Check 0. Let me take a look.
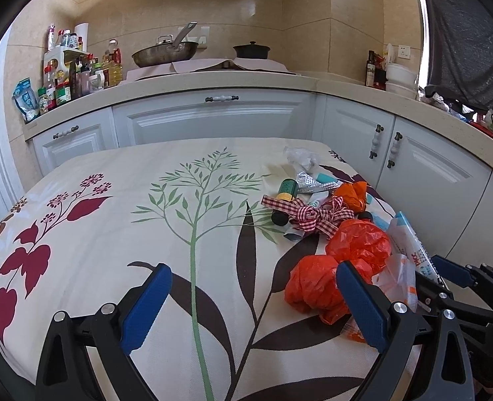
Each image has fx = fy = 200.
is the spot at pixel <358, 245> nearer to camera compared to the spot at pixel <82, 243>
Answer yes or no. Yes
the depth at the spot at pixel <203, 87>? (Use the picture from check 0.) ~0.601 m
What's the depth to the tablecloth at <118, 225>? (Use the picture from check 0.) ~0.208 m
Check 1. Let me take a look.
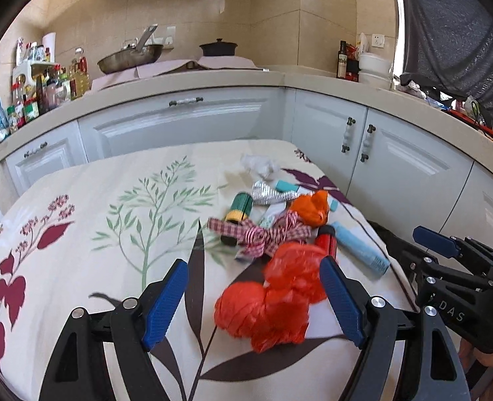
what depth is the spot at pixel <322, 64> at ~0.818 m
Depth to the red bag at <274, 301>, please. ~0.111 m
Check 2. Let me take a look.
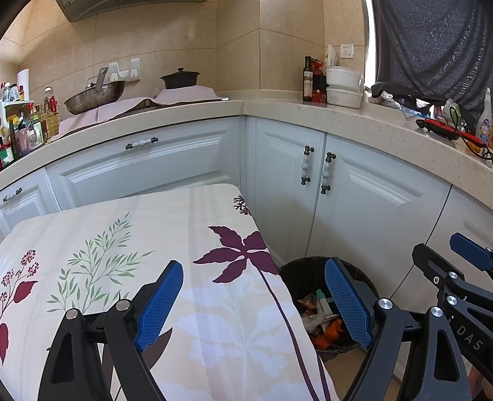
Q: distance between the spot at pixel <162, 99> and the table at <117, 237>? ~0.641 m
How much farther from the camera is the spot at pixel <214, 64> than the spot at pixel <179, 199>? ~0.667 m
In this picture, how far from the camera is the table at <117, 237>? ~0.304 m
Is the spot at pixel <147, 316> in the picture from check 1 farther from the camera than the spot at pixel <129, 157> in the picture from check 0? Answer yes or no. No
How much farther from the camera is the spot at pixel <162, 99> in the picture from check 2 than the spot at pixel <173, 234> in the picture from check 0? 0.512 m
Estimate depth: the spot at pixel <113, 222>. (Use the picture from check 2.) ~0.346 m
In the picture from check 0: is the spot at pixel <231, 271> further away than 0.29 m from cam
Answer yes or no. No
